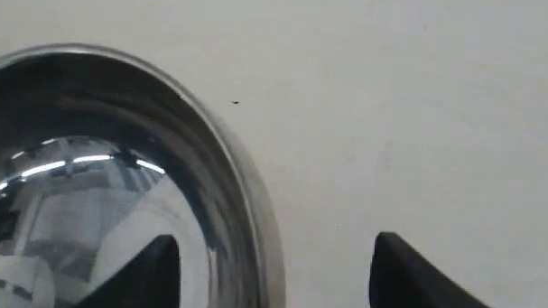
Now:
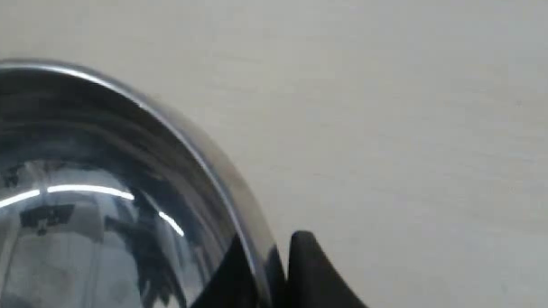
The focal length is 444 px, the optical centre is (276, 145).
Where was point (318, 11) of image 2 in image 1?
out of view
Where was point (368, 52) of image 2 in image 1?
out of view
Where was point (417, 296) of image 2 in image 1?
out of view
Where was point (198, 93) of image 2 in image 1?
out of view
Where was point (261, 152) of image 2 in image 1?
out of view
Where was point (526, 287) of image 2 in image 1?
out of view
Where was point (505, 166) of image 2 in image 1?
out of view
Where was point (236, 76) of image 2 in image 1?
out of view
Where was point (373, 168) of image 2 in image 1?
out of view
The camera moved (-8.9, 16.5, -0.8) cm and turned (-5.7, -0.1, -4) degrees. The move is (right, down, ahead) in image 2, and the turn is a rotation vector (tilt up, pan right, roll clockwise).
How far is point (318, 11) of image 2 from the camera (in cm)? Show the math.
Match in image 1: out of view, so can't triangulate
Depth by eye ≈ 17.9 cm
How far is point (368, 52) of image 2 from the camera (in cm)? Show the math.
Match in image 1: out of view, so can't triangulate
Depth by eye ≈ 17.0 cm
